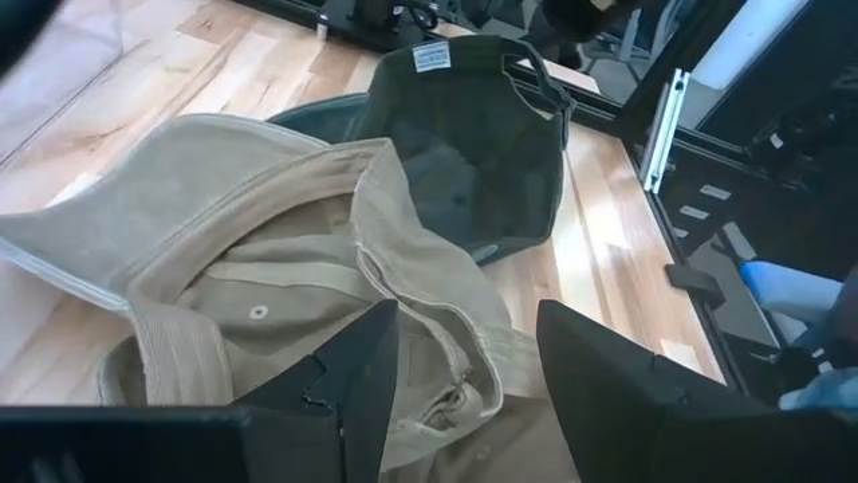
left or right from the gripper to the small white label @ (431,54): Left.
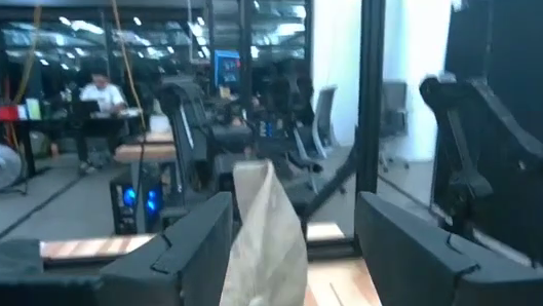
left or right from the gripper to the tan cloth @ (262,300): Left.
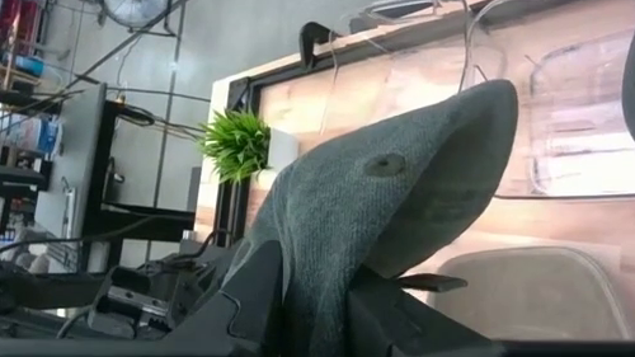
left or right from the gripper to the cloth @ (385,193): Right.
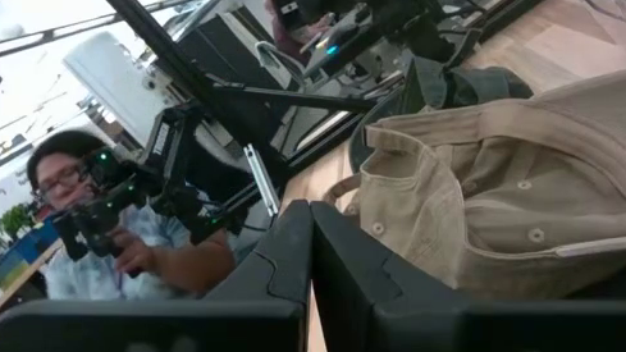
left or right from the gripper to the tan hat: Right.
